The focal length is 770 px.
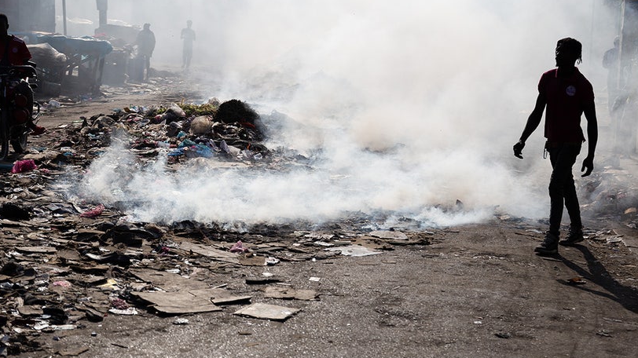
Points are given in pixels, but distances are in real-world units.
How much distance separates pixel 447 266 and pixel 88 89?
16372 mm

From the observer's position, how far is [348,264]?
17.4 ft

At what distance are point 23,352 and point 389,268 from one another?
101 inches

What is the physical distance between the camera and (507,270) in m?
5.28

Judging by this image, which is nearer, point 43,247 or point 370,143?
point 43,247

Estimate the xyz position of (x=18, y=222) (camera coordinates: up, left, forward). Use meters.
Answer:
(-0.33, 2.27, 5.86)

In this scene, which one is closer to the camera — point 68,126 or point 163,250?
point 163,250

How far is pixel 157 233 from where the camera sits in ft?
18.6

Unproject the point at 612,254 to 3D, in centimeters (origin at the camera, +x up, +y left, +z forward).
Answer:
(-60, -230, 602)

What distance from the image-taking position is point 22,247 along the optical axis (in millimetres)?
5117

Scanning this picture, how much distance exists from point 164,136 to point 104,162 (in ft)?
7.86

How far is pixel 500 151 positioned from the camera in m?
11.5

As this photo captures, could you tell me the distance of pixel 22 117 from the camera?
8.90 m

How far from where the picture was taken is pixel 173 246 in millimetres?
5480

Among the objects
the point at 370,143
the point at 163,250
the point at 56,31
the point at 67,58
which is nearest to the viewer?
the point at 163,250

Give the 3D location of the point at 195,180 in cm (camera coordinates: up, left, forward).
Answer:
(-2, 126, 787)

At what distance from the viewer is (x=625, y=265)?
18.6 ft

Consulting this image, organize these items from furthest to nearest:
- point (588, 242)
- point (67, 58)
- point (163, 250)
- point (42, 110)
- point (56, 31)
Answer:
point (56, 31)
point (67, 58)
point (42, 110)
point (588, 242)
point (163, 250)

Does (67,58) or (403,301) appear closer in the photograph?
(403,301)

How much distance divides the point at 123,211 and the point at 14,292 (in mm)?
2393

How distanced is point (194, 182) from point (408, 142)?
4682 mm

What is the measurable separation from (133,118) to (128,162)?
397cm

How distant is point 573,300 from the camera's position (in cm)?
461
